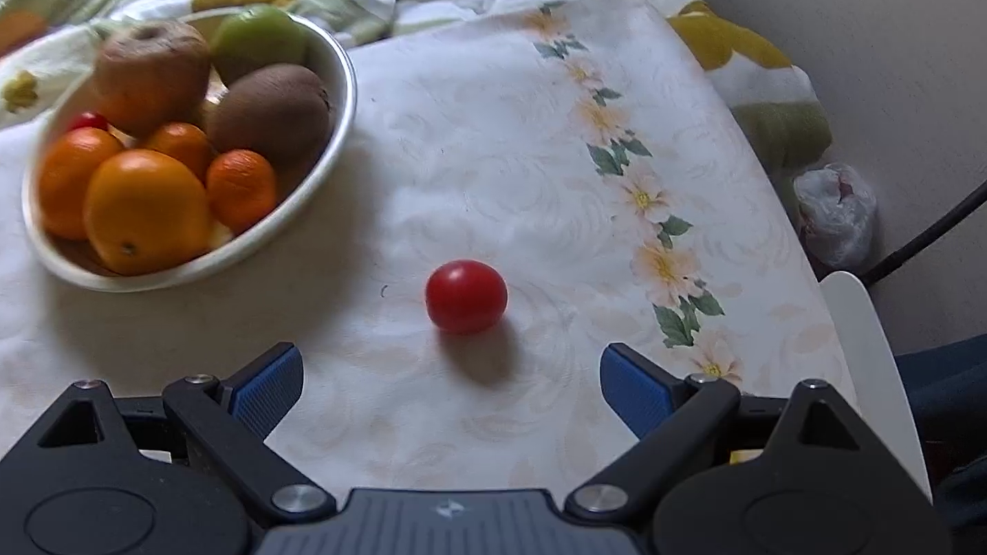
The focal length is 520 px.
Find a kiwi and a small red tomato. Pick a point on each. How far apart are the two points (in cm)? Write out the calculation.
Kiwi: at (274, 114), depth ≈ 22.3 cm
Small red tomato: at (465, 294), depth ≈ 19.6 cm
Gap in the image plane ≈ 11.6 cm
Depth gap = 22.3 - 19.6 = 2.7 cm
Distance = √(gap in the image plane² + depth gap²) = √(11.6² + 2.7²) = 11.9 cm
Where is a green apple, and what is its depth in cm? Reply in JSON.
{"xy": [259, 36], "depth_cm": 24.4}
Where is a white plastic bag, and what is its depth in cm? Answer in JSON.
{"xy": [836, 201], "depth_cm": 58.0}
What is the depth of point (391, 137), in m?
0.269
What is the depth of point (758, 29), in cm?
74.0
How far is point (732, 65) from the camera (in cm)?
45.5
